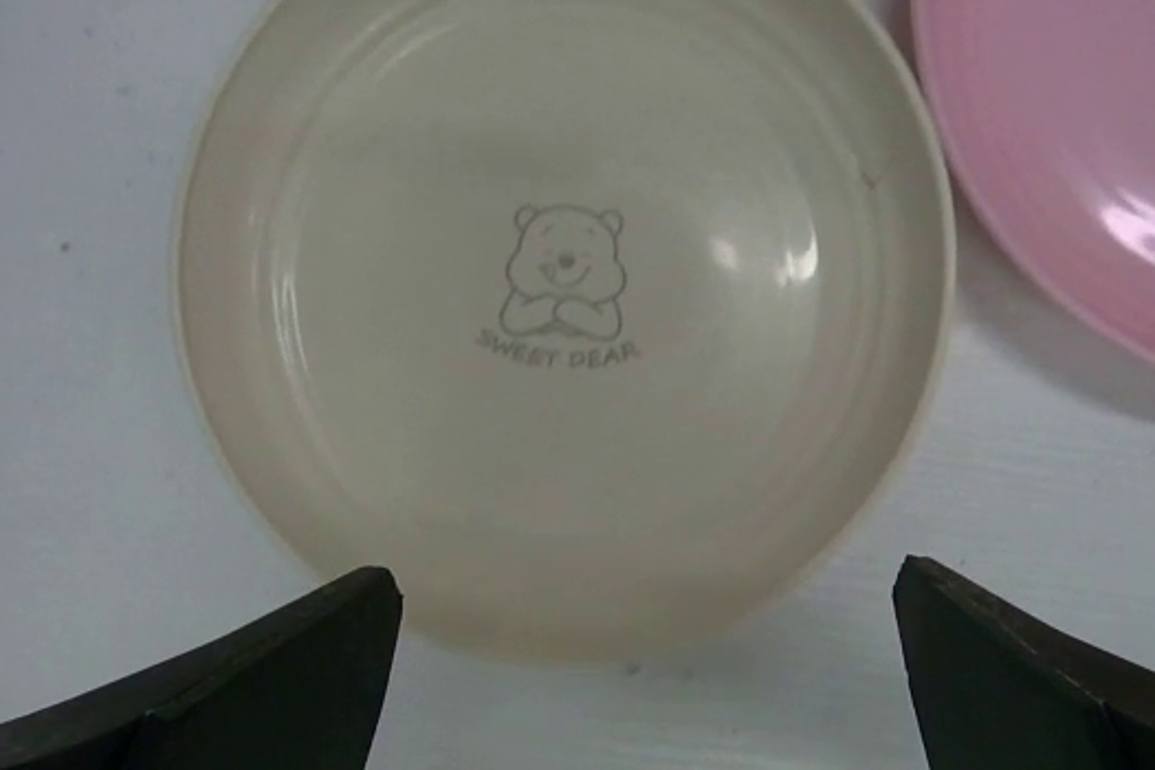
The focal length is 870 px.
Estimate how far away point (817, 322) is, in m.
0.235
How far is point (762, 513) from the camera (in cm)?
23.8
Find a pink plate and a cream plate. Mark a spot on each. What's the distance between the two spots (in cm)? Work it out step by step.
Pink plate: pixel (1151, 100), depth ≈ 22.4 cm
Cream plate: pixel (566, 240), depth ≈ 24.0 cm
Difference in the image plane ≈ 15.8 cm
Depth difference = 24.0 - 22.4 = 1.6 cm
Total distance = √(difference in the image plane² + depth difference²) = √(15.8² + 1.6²) = 15.9 cm
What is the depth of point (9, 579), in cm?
25.7
